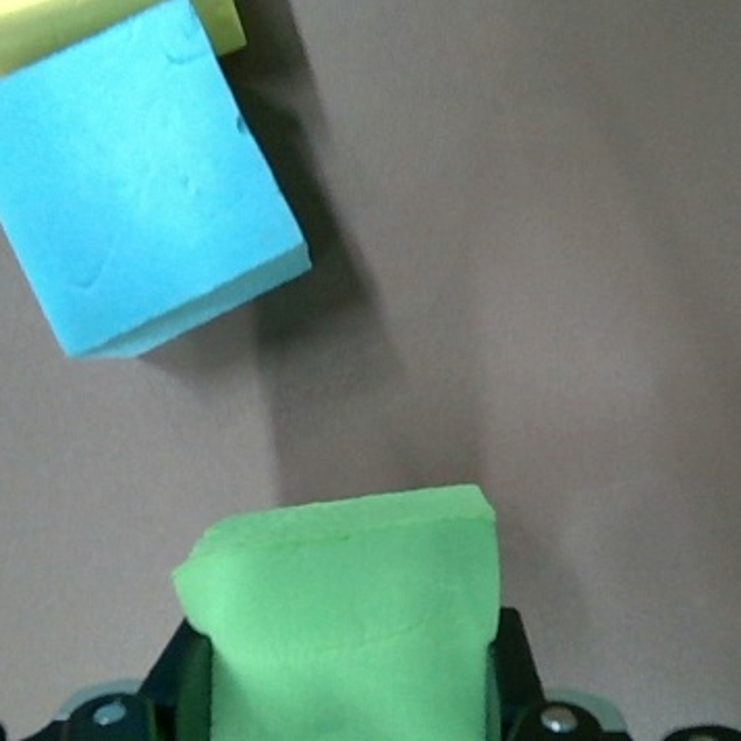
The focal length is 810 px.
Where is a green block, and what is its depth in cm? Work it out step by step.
Location: (349, 613)
Opposite edges: (214, 688), (485, 668)
Apparent size = sqrt((485 - 214)^2 + (688 - 668)^2) = 272 px
Actual size ≈ 4.6 cm
Depth = focal length * actual size / apparent size = 810 * 4.6 / 272 = 13.7 cm
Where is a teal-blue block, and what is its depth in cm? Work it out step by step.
Location: (115, 156)
Opposite edges: (12, 244), (248, 131)
Apparent size = sqrt((248 - 12)^2 + (244 - 131)^2) = 262 px
Actual size ≈ 5.7 cm
Depth = focal length * actual size / apparent size = 810 * 5.7 / 262 = 17.6 cm
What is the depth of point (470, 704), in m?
0.137
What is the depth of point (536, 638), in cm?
24.4
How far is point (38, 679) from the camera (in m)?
0.235
